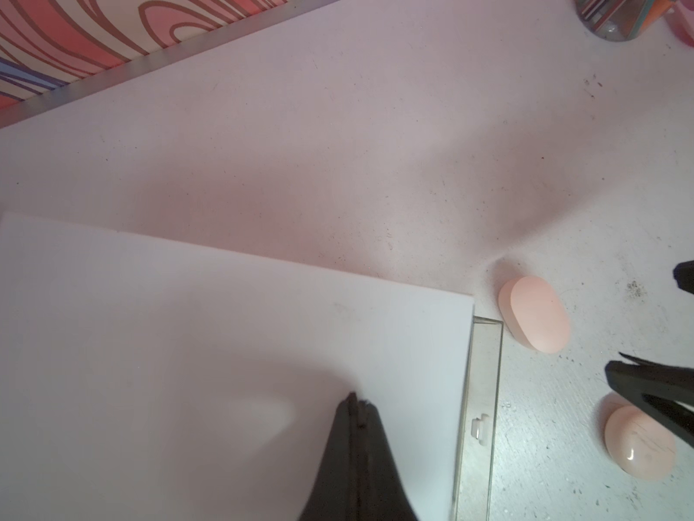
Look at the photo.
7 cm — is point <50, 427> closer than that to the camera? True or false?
false
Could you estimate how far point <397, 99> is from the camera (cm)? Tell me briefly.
26.1 cm, roughly.
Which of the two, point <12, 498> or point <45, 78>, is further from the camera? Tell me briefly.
Probably point <45, 78>.
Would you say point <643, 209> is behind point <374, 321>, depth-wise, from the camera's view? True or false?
true
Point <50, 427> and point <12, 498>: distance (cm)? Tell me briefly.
Around 2.1 cm, point to point.
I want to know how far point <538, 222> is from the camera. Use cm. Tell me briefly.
I'd say 25.0 cm.
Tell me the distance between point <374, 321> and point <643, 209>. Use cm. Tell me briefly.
roughly 30.9 cm
